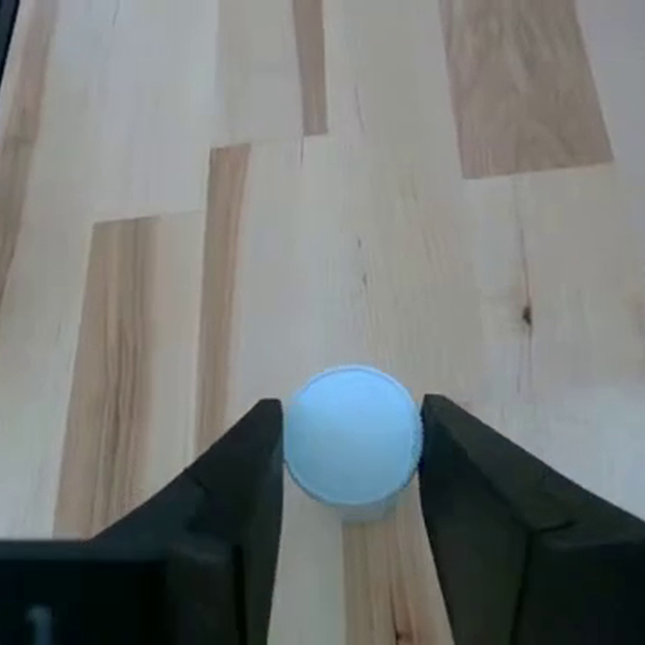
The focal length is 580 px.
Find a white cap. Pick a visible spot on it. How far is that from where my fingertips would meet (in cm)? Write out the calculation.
Where the fingertips would meet: at (343, 424), depth ≈ 10.9 cm
White cap: at (350, 436), depth ≈ 10.5 cm
Ahead = object depth - fingertip depth = 10.5 - 10.9 = -0.4 cm
Right of the fingertips ≈ 0.1 cm
Down from the fingertips ≈ 0.2 cm
Straight-line distance = √(ahead² + right² + down²) = √((-0.4)² + 0.1² + 0.2²) = 0.5 cm
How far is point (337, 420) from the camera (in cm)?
10.6
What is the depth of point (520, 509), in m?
0.065
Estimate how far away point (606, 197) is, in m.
0.178
